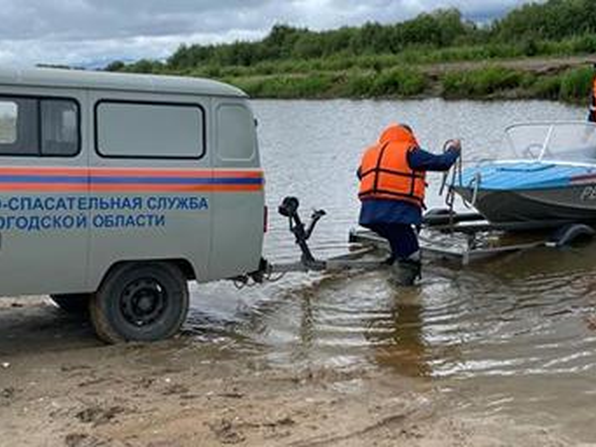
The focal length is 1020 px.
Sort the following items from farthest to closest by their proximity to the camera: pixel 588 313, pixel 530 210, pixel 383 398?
pixel 530 210 → pixel 588 313 → pixel 383 398

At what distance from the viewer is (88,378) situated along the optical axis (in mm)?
7347

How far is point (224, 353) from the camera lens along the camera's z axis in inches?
328

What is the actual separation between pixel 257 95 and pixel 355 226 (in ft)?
165

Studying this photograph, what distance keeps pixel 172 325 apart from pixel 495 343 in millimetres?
2735

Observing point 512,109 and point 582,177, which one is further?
point 512,109

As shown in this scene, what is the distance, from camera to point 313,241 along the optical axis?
14254mm

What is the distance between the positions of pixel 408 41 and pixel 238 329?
6392 centimetres

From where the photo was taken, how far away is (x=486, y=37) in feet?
212

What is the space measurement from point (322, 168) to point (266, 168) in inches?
55.7

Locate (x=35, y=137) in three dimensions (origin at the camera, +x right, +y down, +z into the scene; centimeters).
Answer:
(-202, -67, 774)

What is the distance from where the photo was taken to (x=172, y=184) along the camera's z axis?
27.3 feet

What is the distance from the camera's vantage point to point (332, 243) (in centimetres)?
1407

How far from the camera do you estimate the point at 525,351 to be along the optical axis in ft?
27.9

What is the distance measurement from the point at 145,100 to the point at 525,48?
47.3m

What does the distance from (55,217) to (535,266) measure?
6.71 metres

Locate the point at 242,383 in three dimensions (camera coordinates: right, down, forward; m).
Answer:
(-0.41, 1.16, 7.39)

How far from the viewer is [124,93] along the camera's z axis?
8.12 meters

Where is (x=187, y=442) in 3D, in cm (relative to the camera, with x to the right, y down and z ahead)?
(-65, 131, 604)

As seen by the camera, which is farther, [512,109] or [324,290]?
[512,109]

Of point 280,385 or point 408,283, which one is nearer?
point 280,385

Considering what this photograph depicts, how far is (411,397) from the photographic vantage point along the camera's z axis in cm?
714

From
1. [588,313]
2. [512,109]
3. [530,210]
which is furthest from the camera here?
[512,109]
